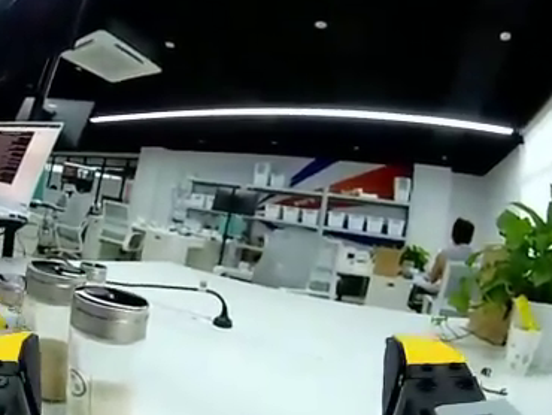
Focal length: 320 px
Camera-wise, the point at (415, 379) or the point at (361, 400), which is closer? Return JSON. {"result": "point at (415, 379)"}
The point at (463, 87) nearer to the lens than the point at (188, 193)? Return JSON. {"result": true}
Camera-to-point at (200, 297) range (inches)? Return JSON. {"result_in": 29.7}
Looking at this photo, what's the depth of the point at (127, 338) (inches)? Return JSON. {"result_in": 6.7}
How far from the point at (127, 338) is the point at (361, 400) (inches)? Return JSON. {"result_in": 11.9}
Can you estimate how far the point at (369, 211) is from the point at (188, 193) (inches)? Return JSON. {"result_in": 120.1}
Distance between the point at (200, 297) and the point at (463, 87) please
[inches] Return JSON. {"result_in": 133.5}
